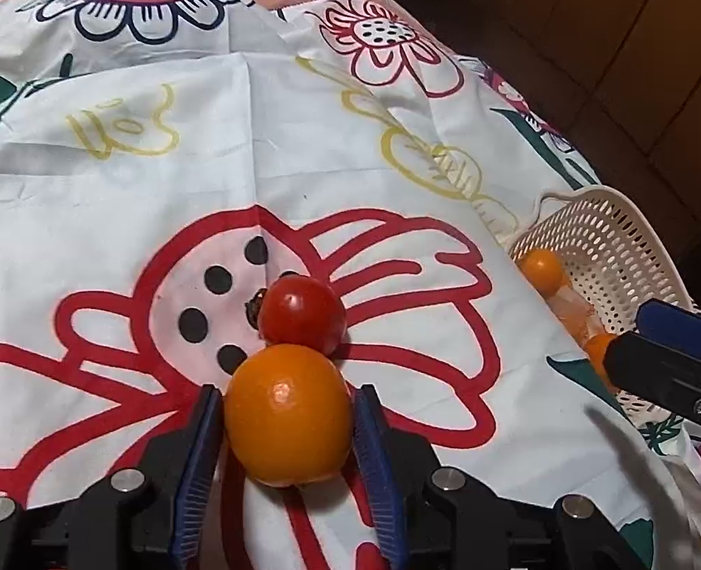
* **pixel (289,308) z distance from camera:** 14.1 cm.
* **pixel (112,144) camera distance:** 17.8 cm.
* **Euclidean distance pixel (30,460) to pixel (556,418):** 17.3 cm.
* **pixel (30,460) z-depth:** 9.2 cm.
* **pixel (556,418) vs pixel (1,349) nearer:** Pixel (1,349).
